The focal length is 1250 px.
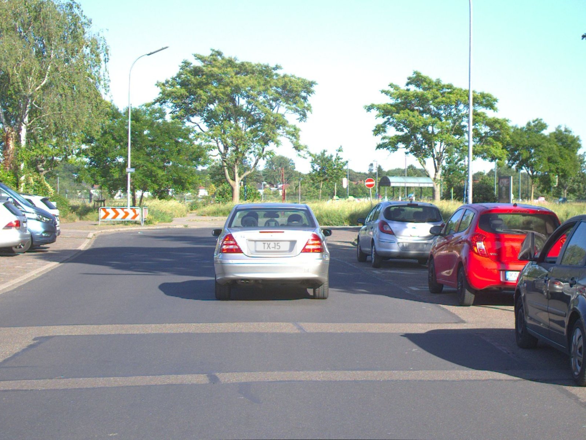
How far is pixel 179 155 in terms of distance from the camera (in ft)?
230

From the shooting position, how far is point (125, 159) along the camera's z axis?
74.5 m

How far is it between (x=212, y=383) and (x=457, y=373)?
2.33 metres

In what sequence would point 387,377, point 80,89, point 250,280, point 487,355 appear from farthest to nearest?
point 80,89 > point 250,280 > point 487,355 > point 387,377

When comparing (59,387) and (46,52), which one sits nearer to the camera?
(59,387)

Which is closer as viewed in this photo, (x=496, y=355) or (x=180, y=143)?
(x=496, y=355)

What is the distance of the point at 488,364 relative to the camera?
39.9 ft

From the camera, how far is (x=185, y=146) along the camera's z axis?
6993 cm

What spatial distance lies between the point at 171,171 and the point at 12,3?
12.3 meters

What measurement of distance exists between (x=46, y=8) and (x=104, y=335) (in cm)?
5313

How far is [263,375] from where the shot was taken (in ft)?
37.0

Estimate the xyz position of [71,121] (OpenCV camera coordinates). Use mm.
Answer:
(-10564, -4684, 60176)

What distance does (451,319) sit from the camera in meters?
16.3

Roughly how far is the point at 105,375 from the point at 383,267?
56.6 feet

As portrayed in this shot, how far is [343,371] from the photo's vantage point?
11.5m

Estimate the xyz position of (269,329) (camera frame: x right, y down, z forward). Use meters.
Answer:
(-0.28, 1.28, 14.86)

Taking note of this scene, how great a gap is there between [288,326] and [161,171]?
57362 millimetres

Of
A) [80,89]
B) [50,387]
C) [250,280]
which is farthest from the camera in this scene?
[80,89]

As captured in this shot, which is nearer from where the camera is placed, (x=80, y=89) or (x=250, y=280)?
(x=250, y=280)

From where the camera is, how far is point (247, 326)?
1552 centimetres

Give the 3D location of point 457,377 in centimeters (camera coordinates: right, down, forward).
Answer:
(147, 139, 1118)

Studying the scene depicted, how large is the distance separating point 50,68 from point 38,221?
2708cm

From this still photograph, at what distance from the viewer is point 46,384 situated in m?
10.8
